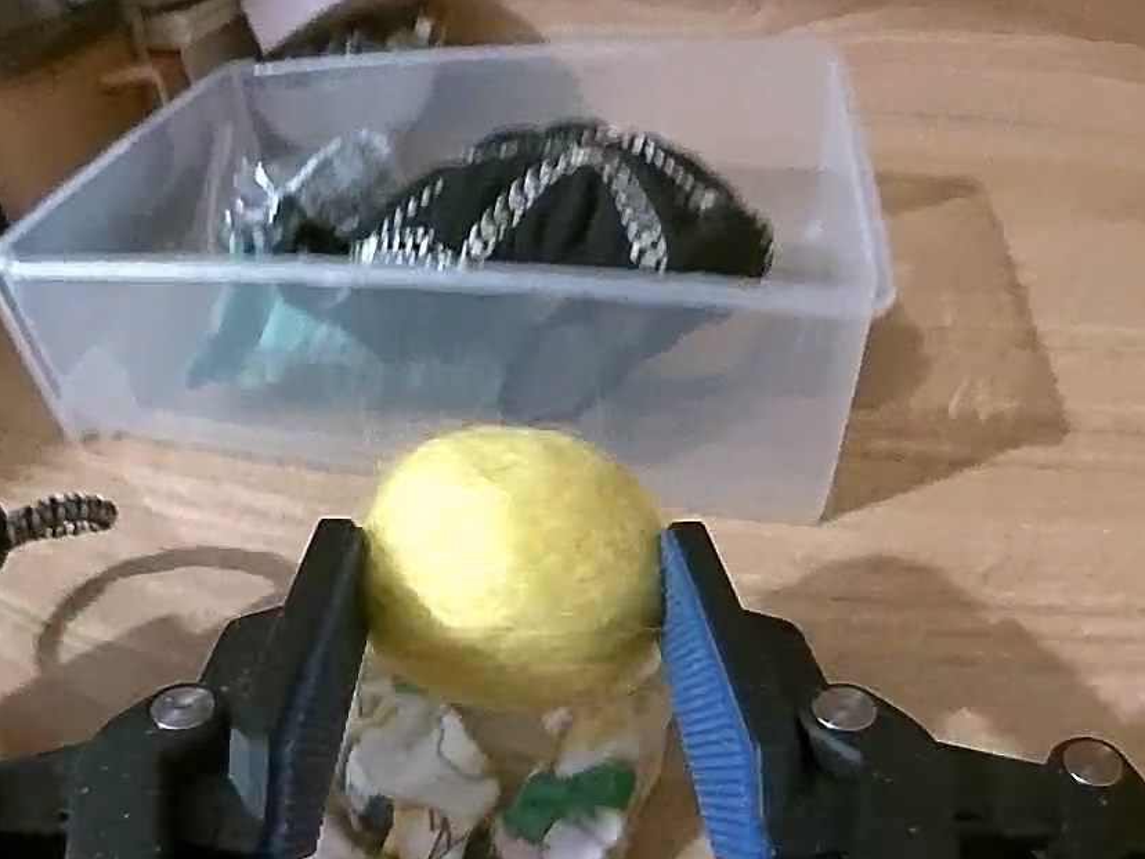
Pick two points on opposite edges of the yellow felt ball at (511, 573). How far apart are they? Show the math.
Real size ≈ 4.1 cm
Endpoints: (511, 428), (511, 708)
Size in pixels = 708 - 428 = 280 px
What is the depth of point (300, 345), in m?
0.215
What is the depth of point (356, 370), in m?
0.216
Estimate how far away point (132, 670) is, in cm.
19.8
